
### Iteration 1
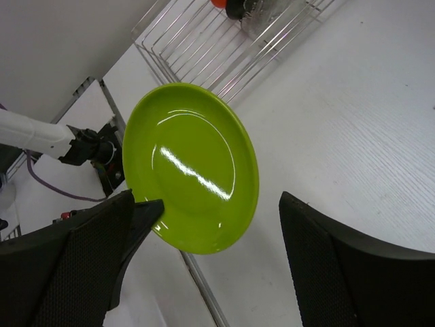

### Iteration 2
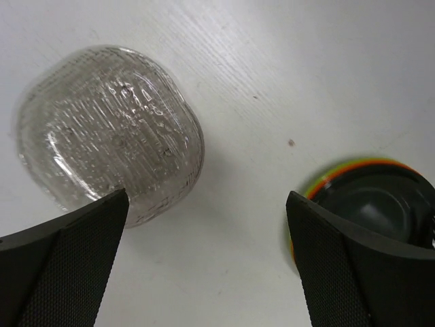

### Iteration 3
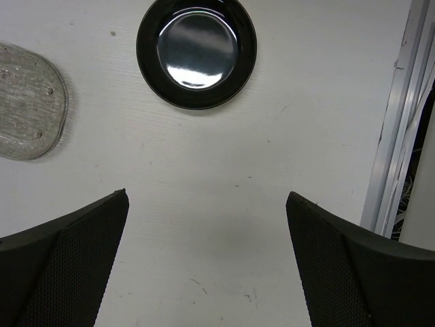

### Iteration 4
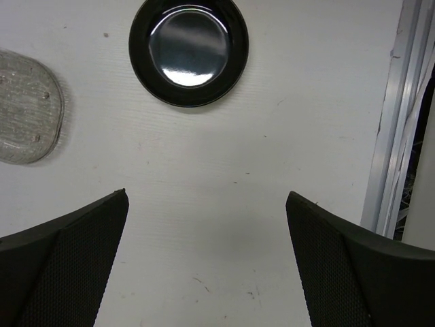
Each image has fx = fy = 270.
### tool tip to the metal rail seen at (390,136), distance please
It measures 13.9 inches.

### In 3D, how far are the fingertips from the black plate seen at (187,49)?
10.1 inches.

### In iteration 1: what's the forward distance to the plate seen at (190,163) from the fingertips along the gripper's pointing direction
3.0 inches along the approach axis.

